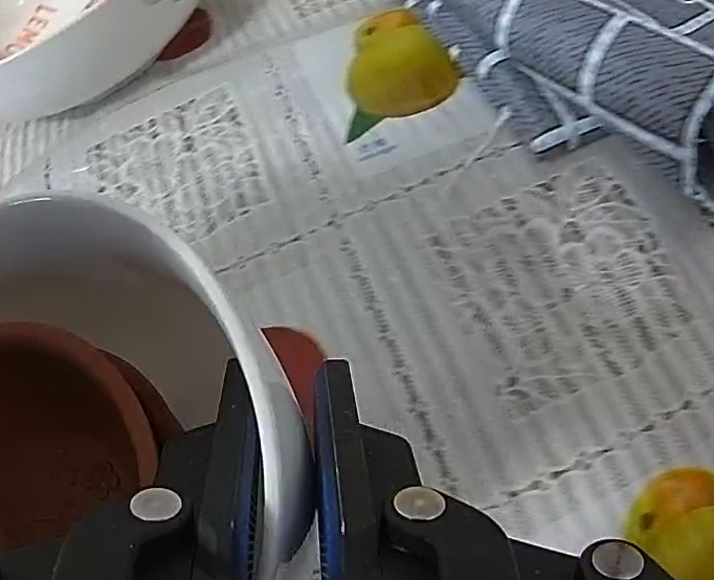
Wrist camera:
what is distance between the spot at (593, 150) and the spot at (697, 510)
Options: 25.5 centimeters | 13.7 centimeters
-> 13.7 centimeters
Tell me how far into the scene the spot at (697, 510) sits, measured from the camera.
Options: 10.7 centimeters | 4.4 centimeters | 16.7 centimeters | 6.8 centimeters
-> 16.7 centimeters
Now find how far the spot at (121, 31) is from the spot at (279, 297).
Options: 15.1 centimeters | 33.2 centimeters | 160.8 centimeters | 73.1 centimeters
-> 15.1 centimeters
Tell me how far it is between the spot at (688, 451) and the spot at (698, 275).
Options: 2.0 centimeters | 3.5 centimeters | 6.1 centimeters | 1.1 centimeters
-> 6.1 centimeters
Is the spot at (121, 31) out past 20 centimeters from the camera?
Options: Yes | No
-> Yes
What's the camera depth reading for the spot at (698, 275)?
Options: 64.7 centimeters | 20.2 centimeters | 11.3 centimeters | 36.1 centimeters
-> 20.2 centimeters
